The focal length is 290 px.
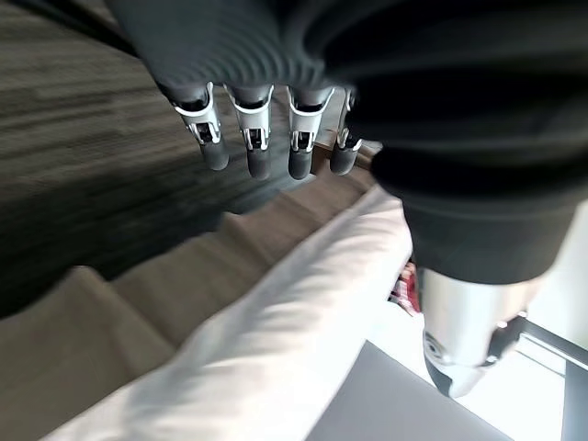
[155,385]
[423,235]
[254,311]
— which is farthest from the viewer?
[254,311]

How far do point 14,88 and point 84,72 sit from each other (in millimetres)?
113

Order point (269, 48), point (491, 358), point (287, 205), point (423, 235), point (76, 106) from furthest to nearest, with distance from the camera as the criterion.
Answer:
point (287, 205), point (76, 106), point (491, 358), point (423, 235), point (269, 48)

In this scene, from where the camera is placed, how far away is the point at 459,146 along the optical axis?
0.062 metres

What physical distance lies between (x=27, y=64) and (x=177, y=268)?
0.415m

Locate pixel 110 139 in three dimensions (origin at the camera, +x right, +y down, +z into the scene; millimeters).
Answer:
(-406, -210, 623)

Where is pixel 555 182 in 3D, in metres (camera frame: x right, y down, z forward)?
(0.054, -0.012, 0.062)

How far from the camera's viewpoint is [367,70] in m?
0.062

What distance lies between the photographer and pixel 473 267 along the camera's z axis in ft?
0.303

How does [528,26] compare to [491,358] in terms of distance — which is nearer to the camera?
[528,26]

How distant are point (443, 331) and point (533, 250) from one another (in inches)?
2.23

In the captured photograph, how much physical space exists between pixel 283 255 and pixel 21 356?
1.348 feet

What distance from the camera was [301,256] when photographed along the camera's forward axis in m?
0.577

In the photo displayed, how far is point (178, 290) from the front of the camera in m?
0.490

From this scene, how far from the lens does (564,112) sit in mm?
51

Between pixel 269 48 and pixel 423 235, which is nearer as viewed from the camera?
pixel 269 48

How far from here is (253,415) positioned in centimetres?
36.9

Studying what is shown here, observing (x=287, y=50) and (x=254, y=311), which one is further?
(x=254, y=311)

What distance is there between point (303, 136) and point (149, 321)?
402 millimetres

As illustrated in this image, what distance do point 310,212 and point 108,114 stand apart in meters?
0.481

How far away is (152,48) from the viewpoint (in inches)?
2.92

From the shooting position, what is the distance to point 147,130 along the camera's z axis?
2.213ft

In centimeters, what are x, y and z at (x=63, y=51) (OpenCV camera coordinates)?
(-41.0, -32.1, 49.9)
